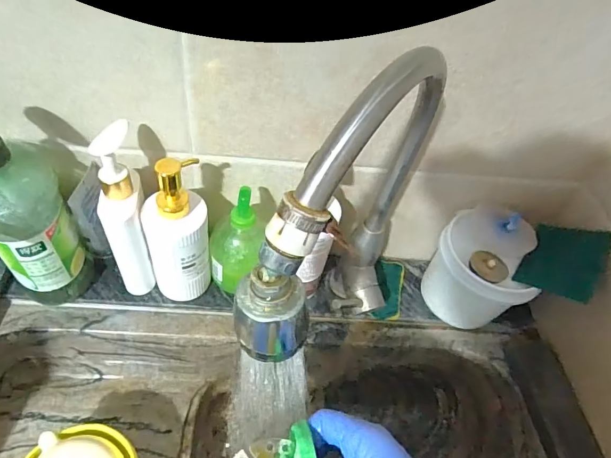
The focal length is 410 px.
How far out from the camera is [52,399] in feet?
1.761

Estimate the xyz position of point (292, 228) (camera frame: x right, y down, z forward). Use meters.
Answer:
(-0.008, 0.000, 0.222)

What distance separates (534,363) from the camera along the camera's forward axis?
0.543 m

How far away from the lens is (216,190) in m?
0.525

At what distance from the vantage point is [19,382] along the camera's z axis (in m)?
0.520

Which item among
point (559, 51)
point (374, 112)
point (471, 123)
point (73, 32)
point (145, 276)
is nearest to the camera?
point (374, 112)

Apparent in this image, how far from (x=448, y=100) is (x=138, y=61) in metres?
0.322

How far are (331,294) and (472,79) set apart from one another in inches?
12.77

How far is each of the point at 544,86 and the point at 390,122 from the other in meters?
0.155

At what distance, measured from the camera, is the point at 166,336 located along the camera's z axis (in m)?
0.526

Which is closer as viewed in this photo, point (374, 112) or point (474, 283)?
point (374, 112)

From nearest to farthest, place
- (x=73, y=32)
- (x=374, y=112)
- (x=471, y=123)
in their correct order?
(x=374, y=112), (x=73, y=32), (x=471, y=123)

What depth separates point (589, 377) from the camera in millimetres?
519

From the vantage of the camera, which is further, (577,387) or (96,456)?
(577,387)

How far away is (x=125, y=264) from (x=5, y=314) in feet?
0.591

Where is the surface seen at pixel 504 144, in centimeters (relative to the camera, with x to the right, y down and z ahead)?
(22.9, -9.8, 49.1)

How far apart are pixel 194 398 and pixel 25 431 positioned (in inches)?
8.38

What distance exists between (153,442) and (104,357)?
0.427 ft

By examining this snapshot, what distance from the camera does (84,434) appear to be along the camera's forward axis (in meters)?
0.444

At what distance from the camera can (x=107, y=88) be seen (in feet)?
1.338

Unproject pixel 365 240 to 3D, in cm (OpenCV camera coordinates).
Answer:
(7.1, 1.5, 50.4)

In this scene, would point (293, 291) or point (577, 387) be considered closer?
point (293, 291)

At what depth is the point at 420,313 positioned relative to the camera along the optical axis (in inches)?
23.58
